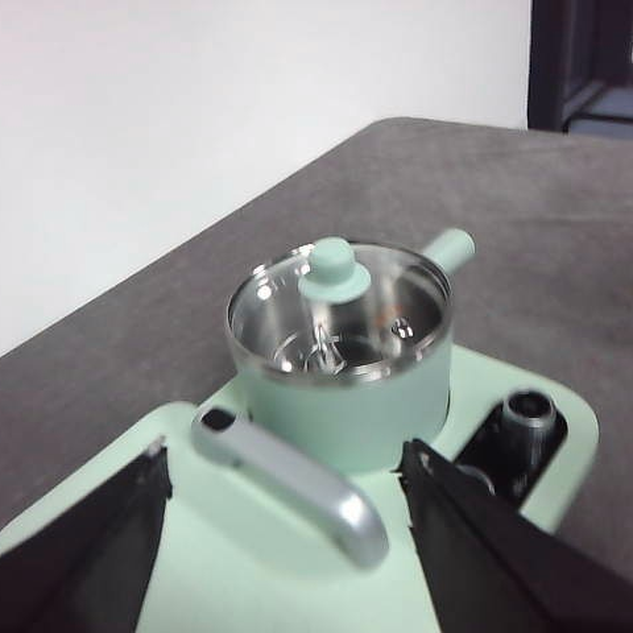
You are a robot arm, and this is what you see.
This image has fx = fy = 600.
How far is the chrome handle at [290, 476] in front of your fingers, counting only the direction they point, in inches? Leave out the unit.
6.8
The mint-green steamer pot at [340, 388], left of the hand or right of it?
right
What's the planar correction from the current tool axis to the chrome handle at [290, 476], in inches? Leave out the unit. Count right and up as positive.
(0.1, -5.0)
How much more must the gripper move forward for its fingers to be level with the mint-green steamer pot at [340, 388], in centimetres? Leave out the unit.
21.4
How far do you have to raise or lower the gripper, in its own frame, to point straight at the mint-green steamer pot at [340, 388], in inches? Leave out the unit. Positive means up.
-3.7
